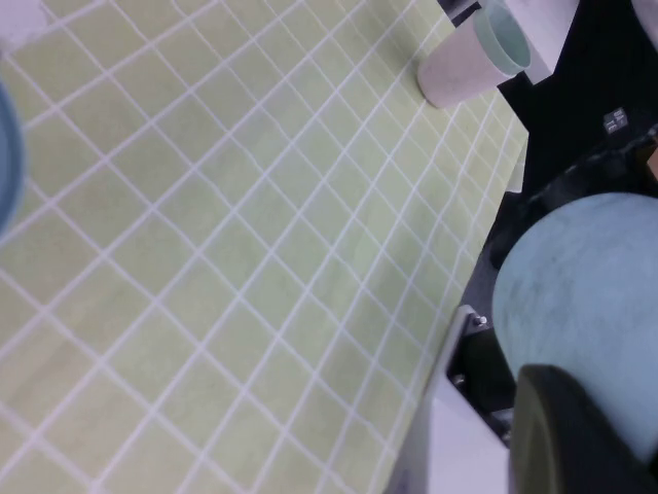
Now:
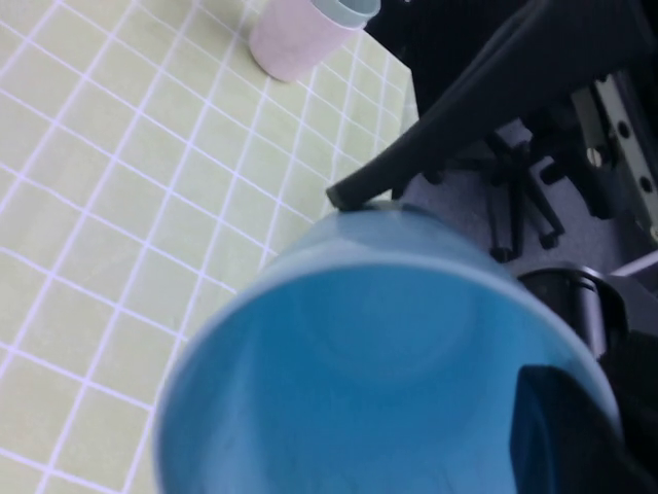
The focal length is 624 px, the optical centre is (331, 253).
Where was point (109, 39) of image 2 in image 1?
[328, 36]
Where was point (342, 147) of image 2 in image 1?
[467, 169]
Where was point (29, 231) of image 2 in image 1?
[258, 141]
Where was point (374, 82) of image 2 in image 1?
[500, 132]
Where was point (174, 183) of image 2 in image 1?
[348, 147]
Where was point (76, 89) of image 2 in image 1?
[302, 61]
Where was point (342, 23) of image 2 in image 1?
[501, 69]
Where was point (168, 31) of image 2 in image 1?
[365, 44]
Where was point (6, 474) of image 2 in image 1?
[216, 286]
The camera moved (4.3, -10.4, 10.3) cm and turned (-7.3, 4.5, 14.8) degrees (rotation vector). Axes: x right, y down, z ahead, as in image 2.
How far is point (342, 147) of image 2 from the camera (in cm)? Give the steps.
Match in image 1: (467, 169)
Lens distortion: small
Without the rotation = (467, 169) rotated by (7.3, -4.5, -14.8) degrees = (383, 62)
Disparity in y = 62 - 147 = -85 px
Pixels from centre = 62 - 253 = -191 px
Depth = (focal length × move down - pixels from centre × move ahead) / disparity = (624 × (-10.4) - (-191) × 10.3) / (-85) = (-6489.6 - (-1967.3)) / (-85) = -4522.3 / (-85) = 53.2 cm
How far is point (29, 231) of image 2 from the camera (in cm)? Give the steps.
Match in image 1: (258, 141)
Lens distortion: small
Without the rotation = (258, 141) rotated by (7.3, -4.5, -14.8) degrees = (167, 85)
Disparity in y = 85 - 231 = -146 px
Pixels from centre = 85 - 253 = -168 px
Depth = (focal length × move down - pixels from centre × move ahead) / disparity = (624 × (-10.4) - (-168) × 10.3) / (-146) = (-6489.6 - (-1730.4)) / (-146) = -4759.2 / (-146) = 32.6 cm
